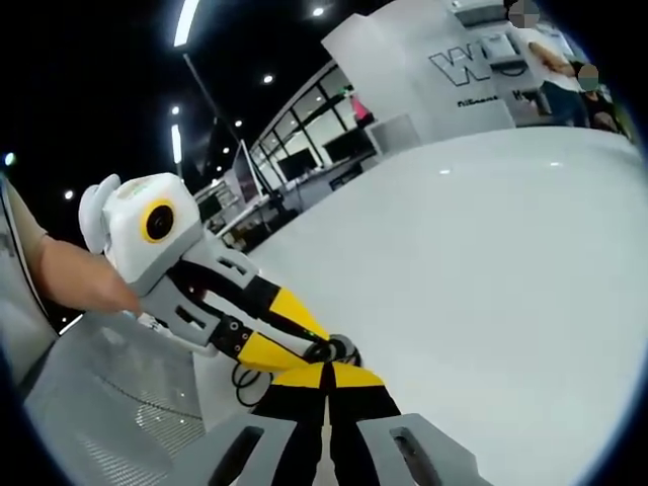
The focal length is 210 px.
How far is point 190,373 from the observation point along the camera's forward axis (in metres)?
0.243

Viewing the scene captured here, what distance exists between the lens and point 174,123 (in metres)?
1.793

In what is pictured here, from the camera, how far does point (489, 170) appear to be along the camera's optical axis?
0.314 m

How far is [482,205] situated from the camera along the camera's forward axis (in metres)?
0.231

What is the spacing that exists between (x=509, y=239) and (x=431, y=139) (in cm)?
196.9

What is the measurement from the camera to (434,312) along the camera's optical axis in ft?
0.481

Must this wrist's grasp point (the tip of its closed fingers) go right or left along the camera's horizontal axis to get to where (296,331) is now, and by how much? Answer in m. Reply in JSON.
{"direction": "left", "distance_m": 0.025}

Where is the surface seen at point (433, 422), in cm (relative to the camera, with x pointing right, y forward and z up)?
(5.8, 7.9, -9.0)

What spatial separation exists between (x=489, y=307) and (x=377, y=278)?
121mm

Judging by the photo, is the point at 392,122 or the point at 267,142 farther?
the point at 267,142

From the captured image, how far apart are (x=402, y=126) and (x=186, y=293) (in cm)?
185.6

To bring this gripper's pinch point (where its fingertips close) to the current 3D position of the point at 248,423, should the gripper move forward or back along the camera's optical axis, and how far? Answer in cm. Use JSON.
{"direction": "back", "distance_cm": 7.9}

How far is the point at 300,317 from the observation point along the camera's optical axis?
0.463ft

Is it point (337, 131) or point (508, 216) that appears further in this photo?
point (337, 131)

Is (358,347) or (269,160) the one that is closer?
(358,347)

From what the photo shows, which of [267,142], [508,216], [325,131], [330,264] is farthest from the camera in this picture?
[267,142]

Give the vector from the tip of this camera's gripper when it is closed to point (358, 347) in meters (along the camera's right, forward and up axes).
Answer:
(0.021, 0.030, -0.010)

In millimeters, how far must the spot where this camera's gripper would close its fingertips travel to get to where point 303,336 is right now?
27

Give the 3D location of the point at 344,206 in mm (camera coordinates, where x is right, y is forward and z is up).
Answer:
(48, 551, 132)

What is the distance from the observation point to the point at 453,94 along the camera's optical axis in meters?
1.269

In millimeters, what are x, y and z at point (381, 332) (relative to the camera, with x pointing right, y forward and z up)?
(43, 158, -60)

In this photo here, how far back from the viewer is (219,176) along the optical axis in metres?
3.566

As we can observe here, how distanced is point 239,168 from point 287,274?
693 millimetres

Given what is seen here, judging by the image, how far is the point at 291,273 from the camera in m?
0.341

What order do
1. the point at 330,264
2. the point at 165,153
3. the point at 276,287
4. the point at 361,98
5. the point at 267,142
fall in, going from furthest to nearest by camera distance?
the point at 267,142, the point at 165,153, the point at 361,98, the point at 330,264, the point at 276,287

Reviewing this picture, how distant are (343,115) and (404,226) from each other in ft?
10.506

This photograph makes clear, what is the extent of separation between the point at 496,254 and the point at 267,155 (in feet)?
14.610
